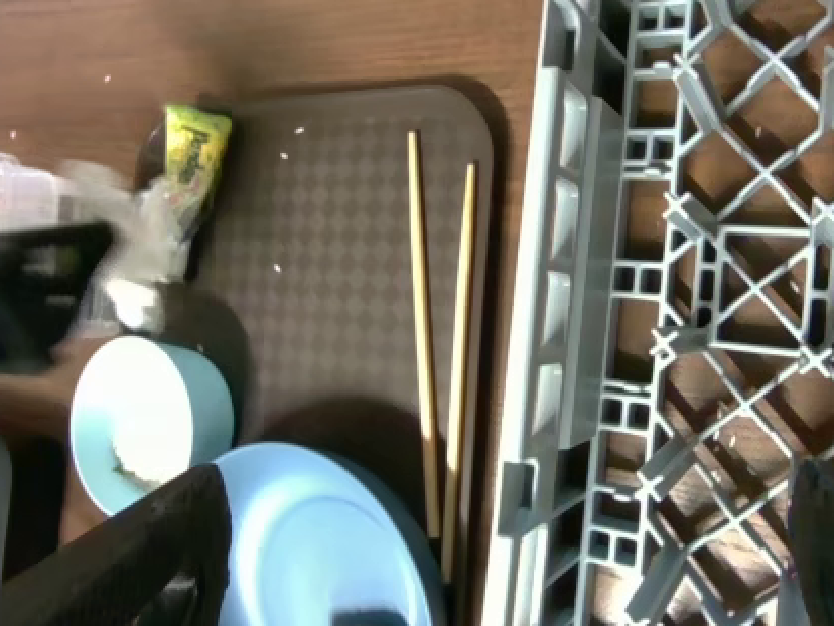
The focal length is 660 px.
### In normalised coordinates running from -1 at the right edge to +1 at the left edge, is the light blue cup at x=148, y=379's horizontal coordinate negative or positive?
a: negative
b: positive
b: positive

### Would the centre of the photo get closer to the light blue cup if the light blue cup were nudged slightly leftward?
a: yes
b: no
b: no

